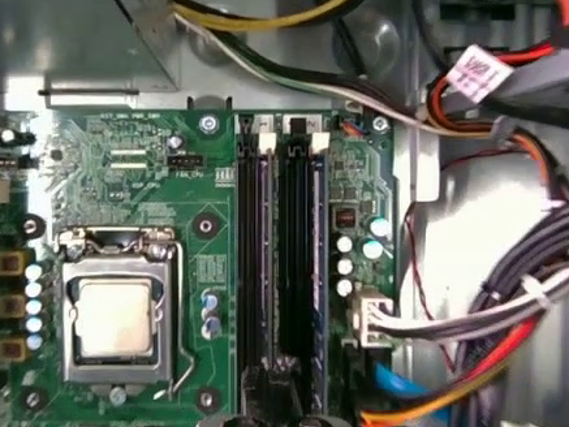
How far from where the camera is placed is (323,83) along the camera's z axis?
0.217 meters

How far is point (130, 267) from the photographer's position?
0.212 m

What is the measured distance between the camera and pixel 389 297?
226mm

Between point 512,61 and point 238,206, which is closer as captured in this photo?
point 512,61

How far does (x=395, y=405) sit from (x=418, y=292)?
0.062 meters

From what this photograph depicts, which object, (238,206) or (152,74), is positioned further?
(238,206)

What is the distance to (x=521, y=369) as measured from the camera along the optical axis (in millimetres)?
257

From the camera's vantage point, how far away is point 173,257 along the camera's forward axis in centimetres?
21.7

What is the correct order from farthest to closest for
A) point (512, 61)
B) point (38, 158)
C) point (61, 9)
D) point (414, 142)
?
point (414, 142) > point (38, 158) > point (512, 61) > point (61, 9)

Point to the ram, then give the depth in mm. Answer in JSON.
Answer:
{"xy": [300, 258], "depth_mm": 214}

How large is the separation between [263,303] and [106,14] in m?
0.133

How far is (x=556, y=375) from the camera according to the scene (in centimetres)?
26.0

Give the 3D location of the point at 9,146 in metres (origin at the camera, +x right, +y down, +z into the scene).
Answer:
(-0.117, -0.028, 0.209)

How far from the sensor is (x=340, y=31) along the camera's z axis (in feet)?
0.747

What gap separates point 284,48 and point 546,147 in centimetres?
11.2

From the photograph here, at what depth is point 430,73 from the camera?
230 millimetres

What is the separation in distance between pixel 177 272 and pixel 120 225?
1.24 inches

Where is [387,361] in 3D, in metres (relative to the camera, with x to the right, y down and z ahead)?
(0.042, 0.060, 0.219)
